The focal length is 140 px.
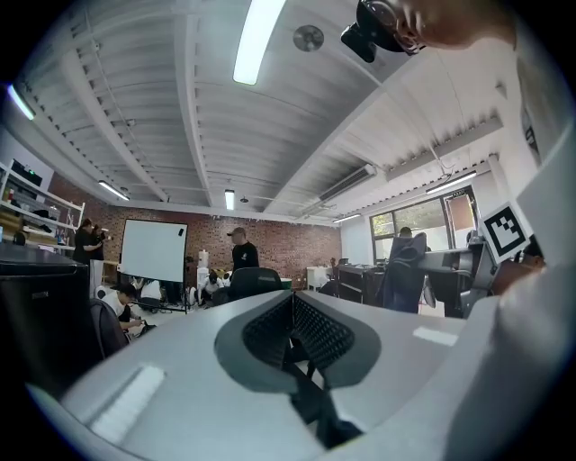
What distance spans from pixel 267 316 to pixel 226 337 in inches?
1.29

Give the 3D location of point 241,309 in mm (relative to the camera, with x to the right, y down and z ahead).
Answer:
(-32, 57, 75)

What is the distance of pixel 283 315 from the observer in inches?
3.72

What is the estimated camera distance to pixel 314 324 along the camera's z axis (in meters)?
0.081

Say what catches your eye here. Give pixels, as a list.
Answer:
- chair [252, 281]

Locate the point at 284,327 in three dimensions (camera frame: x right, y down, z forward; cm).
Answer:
(-0.5, 8.7, 9.4)

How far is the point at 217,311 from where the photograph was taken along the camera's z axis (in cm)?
7.0

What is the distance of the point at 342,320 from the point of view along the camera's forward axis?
0.063 meters

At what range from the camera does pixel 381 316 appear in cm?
6.0

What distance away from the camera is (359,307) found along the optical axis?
74mm

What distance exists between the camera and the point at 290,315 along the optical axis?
0.327ft

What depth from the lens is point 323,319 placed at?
75 mm
